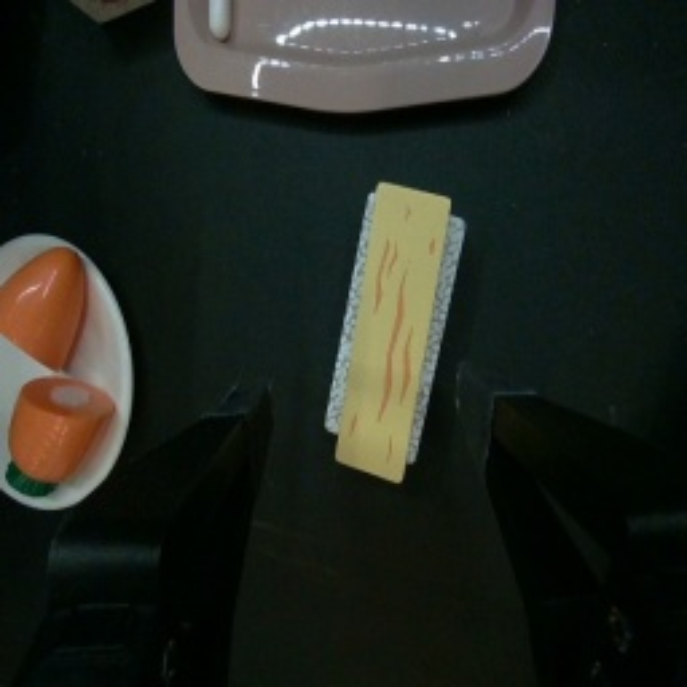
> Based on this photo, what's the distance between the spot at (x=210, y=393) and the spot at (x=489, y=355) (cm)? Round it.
roughly 19 centimetres
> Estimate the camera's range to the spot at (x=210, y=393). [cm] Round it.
roughly 30 centimetres
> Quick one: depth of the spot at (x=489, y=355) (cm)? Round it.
roughly 26 centimetres
